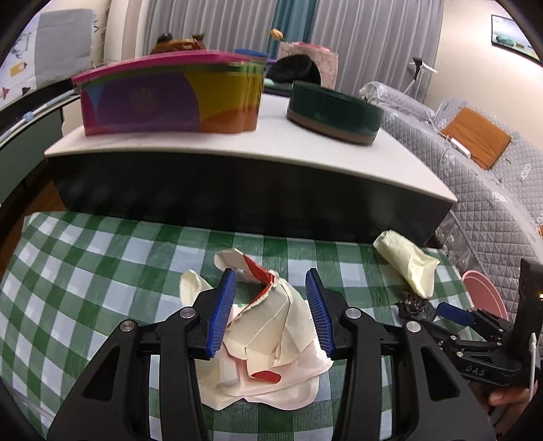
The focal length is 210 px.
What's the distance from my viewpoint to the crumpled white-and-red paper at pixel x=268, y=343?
around 12.9 cm
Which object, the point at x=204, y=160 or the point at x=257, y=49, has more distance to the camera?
the point at x=257, y=49
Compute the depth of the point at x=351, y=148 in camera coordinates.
around 23.3 cm
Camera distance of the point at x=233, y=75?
around 15.5 cm
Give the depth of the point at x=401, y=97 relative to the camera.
around 119.6 cm
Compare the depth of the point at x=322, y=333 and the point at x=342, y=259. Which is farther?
the point at x=342, y=259
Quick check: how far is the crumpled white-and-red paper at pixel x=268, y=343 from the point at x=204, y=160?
around 15.9 cm
